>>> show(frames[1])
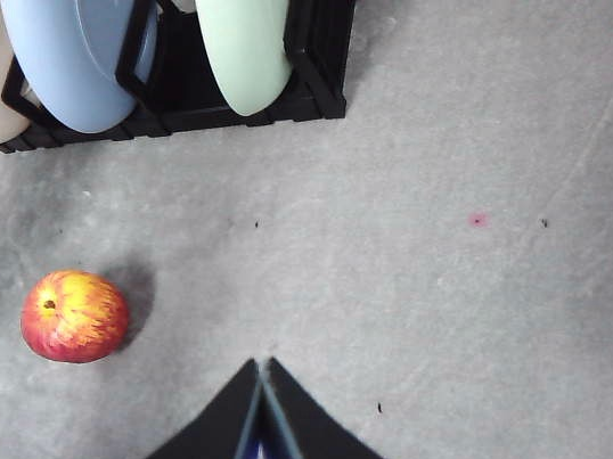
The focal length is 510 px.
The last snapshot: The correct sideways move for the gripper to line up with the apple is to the left.
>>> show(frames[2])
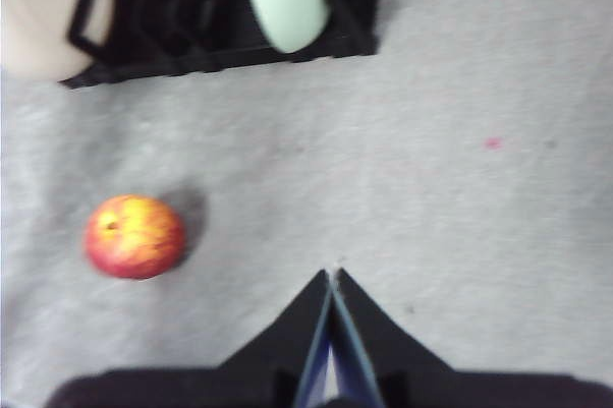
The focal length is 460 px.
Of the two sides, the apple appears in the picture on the left.
